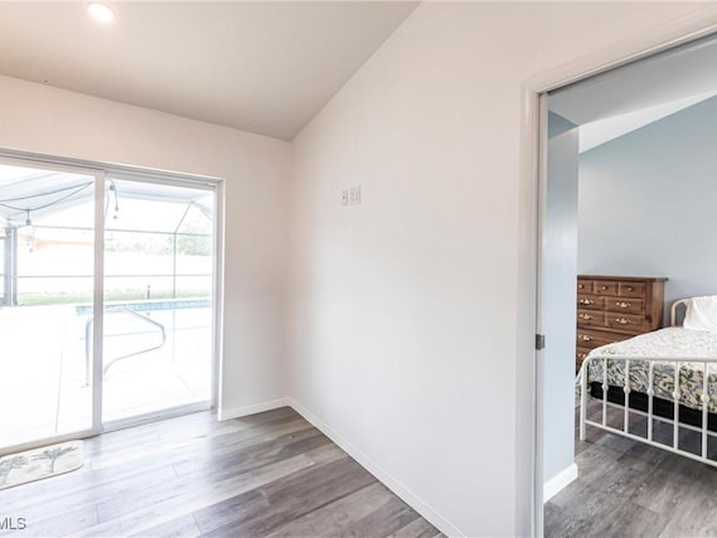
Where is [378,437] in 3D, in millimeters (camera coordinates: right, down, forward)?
(129, 1138, 2313)

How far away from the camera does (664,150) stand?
407 centimetres

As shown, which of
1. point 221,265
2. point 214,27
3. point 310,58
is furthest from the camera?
point 221,265

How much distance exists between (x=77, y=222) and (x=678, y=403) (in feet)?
15.1

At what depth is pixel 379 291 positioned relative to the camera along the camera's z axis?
232 centimetres

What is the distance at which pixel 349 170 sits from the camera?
8.52ft

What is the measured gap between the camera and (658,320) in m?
3.94

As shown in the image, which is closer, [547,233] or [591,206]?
[547,233]

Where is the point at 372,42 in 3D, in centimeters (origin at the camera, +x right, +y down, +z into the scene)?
(8, -150, 226)

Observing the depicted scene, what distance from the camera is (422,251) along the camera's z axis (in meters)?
1.99

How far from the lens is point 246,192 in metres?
3.11

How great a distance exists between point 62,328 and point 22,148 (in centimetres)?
135

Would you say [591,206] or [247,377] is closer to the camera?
[247,377]

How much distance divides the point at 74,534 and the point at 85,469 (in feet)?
2.16

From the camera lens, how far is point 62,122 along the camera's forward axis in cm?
231

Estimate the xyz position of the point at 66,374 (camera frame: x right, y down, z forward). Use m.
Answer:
(-2.38, 0.86, 2.65)

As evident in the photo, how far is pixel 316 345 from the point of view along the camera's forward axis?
3010 mm

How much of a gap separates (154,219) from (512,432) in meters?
3.15

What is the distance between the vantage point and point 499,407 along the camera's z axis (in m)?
1.62

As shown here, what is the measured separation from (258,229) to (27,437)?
2358mm

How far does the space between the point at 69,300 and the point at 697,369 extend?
460cm

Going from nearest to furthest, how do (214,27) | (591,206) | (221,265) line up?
(214,27)
(221,265)
(591,206)

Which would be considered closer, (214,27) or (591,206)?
(214,27)
